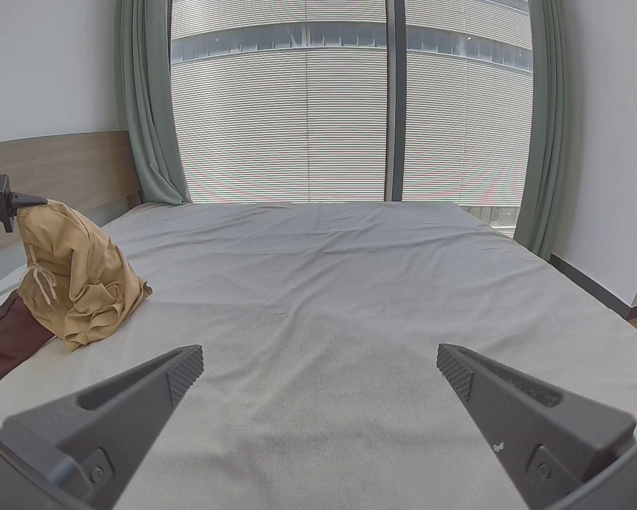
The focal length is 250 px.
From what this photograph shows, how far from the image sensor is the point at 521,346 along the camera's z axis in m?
0.404

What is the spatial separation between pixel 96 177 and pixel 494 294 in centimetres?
176.6

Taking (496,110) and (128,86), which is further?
(496,110)

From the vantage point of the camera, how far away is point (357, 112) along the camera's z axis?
1367mm

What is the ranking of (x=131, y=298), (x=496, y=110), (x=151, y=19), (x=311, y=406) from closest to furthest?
(x=311, y=406) < (x=131, y=298) < (x=151, y=19) < (x=496, y=110)

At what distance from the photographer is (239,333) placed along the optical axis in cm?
49.7

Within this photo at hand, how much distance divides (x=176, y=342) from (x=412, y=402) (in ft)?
1.437

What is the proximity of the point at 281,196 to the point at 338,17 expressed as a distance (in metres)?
1.169

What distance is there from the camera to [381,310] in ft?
1.826

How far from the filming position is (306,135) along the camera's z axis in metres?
1.409

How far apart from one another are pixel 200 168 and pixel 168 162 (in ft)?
0.654

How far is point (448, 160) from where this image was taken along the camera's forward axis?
1369 mm

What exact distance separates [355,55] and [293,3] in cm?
50.9

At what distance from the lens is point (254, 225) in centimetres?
108.1

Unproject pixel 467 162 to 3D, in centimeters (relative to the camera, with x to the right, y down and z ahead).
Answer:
(92.8, -54.9, 136.7)

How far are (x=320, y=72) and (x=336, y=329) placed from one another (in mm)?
1425

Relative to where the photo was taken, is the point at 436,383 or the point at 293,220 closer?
the point at 436,383

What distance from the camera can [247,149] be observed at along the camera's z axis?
4.659ft

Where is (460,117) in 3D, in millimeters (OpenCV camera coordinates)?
(859, -800, 1258)

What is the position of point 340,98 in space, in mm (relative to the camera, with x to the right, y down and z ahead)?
(131, -921, 1327)

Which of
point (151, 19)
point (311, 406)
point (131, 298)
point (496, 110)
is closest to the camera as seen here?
point (311, 406)

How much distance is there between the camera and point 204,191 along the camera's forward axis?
1.505 m

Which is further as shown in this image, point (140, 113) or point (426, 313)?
point (140, 113)
